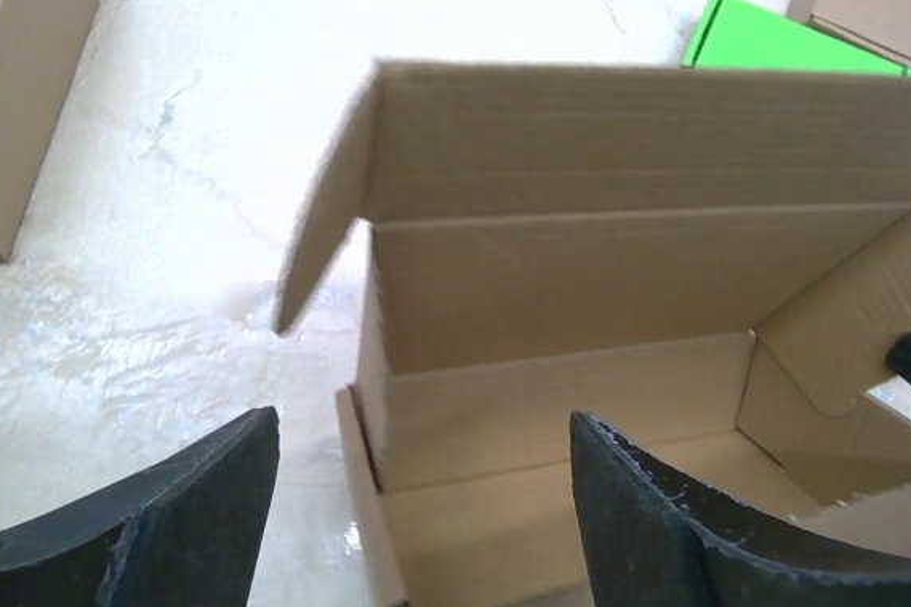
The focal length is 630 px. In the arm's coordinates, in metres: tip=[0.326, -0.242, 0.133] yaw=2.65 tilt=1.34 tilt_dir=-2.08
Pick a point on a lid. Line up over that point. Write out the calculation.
Lid: pixel (441, 141)
Where the gripper would land: (408, 513)
Gap right in the image ≈ 0.000 m
Gap up in the image ≈ 0.048 m
Image right, in the arm's axes = (cos(yaw), sin(yaw)) = (cos(2.65), sin(2.65)) = (-0.882, 0.472)
Image up, in the arm's axes = (-sin(yaw), cos(yaw)) = (-0.472, -0.882)
Move = gap right · image right + gap up · image up = 0.000 · (-0.882, 0.472) + 0.048 · (-0.472, -0.882) = (-0.023, -0.042) m
New position = tip + move = (0.326, -0.242) + (-0.023, -0.042) = (0.303, -0.284) m
Distance to move = √((-0.023)² + (-0.042)²) = 0.048 m
Already lined up (within 0.02 m)? 0.048 ≥ 0.02, so no
